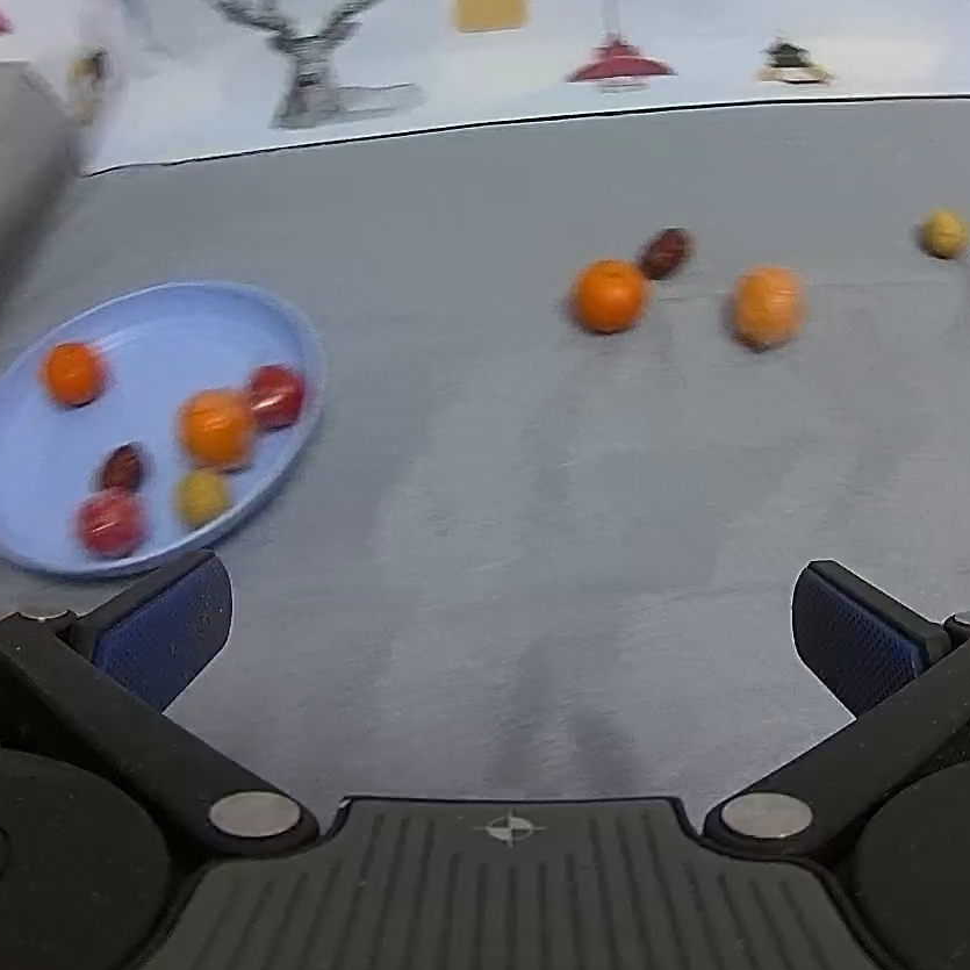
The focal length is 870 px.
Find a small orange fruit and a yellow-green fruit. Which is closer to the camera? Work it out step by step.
Small orange fruit: at (608, 296), depth ≈ 42.7 cm
Yellow-green fruit: at (201, 495), depth ≈ 35.9 cm
Comparison: 35.9 < 42.7
Answer: yellow-green fruit
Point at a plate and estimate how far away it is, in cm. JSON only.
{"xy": [169, 343], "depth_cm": 45.4}
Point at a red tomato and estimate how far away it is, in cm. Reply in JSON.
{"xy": [278, 390], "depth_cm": 39.7}
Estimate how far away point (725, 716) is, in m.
0.280
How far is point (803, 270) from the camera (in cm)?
45.7
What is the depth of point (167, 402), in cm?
42.3
